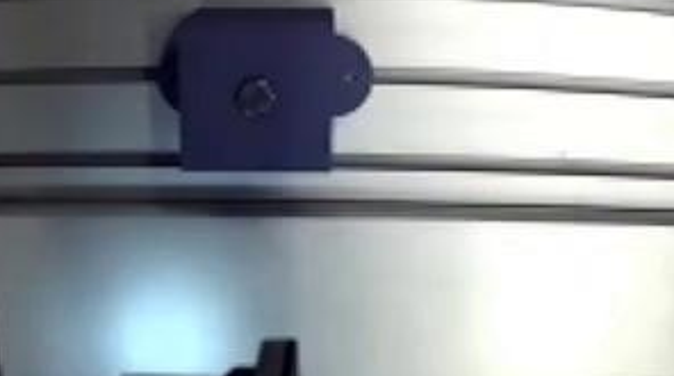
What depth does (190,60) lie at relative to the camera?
0.413 metres

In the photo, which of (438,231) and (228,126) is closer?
(228,126)

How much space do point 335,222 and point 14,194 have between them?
0.195m

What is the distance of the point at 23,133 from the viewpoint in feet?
1.617

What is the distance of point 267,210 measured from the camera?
0.500m

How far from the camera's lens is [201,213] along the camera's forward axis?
49.9 centimetres

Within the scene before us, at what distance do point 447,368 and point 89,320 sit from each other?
0.221 m

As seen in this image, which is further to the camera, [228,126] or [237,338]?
[237,338]

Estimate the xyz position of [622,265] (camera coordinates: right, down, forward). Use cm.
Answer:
(17.2, 4.5, 50.7)

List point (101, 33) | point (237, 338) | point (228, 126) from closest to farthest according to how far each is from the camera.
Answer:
point (228, 126)
point (101, 33)
point (237, 338)

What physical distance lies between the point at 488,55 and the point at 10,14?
10.76 inches

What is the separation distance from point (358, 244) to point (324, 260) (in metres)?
0.022

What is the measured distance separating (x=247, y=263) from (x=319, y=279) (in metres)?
0.043

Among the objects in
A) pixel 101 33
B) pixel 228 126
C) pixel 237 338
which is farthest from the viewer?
pixel 237 338

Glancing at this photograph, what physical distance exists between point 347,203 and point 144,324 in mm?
143

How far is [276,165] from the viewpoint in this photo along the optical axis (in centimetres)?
42.7

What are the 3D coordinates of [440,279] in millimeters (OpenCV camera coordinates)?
(61, 53, 510)

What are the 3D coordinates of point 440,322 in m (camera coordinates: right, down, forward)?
(0.062, 0.080, 0.519)

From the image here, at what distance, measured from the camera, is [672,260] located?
506 mm

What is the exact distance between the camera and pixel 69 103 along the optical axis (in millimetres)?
489

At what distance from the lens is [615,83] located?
0.492m

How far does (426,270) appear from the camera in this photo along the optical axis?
509 mm
